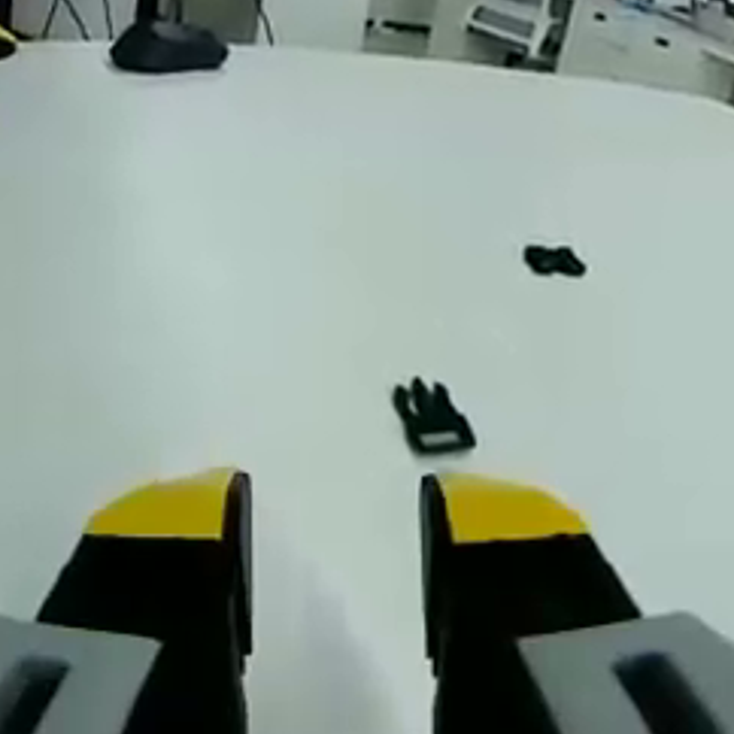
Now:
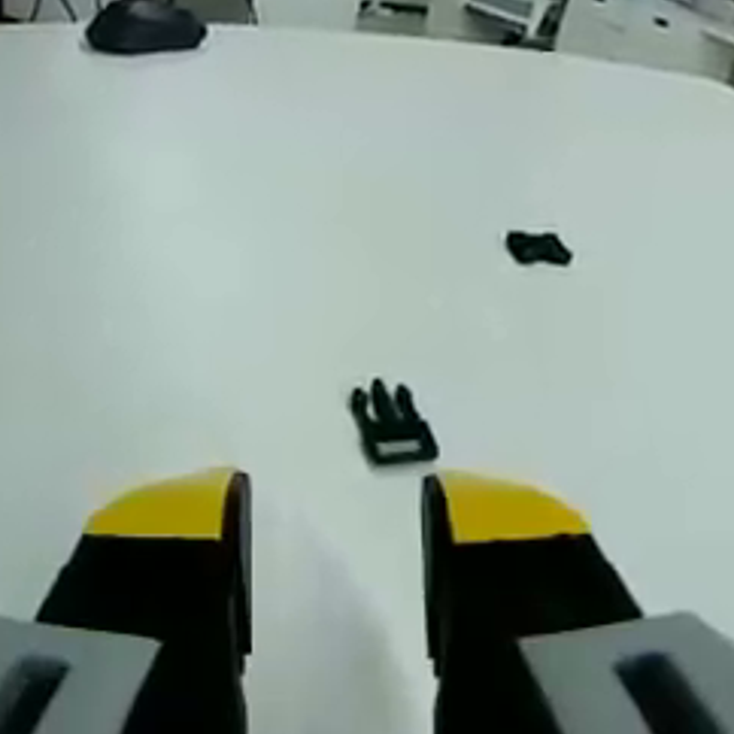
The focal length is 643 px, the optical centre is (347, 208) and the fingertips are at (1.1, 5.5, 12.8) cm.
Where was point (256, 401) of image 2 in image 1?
[274, 408]
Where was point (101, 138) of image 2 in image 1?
[127, 153]
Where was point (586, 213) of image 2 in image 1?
[595, 226]
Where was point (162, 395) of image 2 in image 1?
[178, 405]
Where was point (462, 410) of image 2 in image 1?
[491, 410]
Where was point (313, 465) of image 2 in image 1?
[326, 466]
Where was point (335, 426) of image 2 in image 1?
[369, 423]
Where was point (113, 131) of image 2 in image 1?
[137, 147]
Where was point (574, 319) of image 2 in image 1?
[584, 328]
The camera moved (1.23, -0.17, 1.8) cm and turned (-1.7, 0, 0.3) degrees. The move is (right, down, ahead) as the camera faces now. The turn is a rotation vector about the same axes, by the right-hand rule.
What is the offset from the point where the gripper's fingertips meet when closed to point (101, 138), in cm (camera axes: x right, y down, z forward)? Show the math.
In image 1: (127, 153)
Lens distortion: too large to triangulate
Depth ~ 32.7 cm
Right of the camera ~ -13.2 cm
Down from the camera ~ -3.8 cm
Offset = (right, down, depth) - fingertips = (-13.2, -3.8, 32.7) - (1.1, 5.5, 12.8) = (-14.3, -9.3, 19.9) cm
If I closed now, would that point be between the fingertips? no
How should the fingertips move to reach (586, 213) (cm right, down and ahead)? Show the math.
In image 1: (595, 226)
Lens distortion: small
Without the rotation = (595, 226) rotated by (1.7, 0, -0.3) degrees = (595, 206)
Shift in x = 595 - 586 = 9 px, too small to triangulate
Depth ~ 34.9 cm
Right of the camera ~ 13.7 cm
Down from the camera ~ 0.3 cm
Offset = (right, down, depth) - fingertips = (13.7, 0.3, 34.9) - (1.1, 5.5, 12.8) = (12.6, -5.2, 22.1) cm
If I closed now, would that point be between the fingertips? no
